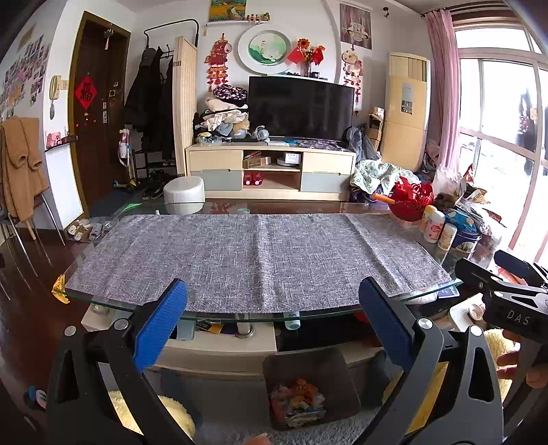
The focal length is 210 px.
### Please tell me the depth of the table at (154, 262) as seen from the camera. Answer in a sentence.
The image puts the table at (154, 262) at a depth of 0.45 m.

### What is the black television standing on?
A long, low cabinet

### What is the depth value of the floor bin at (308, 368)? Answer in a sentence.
The estimated depth of the floor bin at (308, 368) from the camera is 0.46 m.

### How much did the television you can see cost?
I can't tell its price from the photo.

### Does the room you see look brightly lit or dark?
Brightly lit

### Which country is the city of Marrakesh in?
Marrakesh is in Morocco.

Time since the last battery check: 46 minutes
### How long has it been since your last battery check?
46 minutes

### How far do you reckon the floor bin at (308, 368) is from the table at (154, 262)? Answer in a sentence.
The floor bin at (308, 368) and the table at (154, 262) sit about 0.48 m from each other.

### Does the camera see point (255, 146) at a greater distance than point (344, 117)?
No.

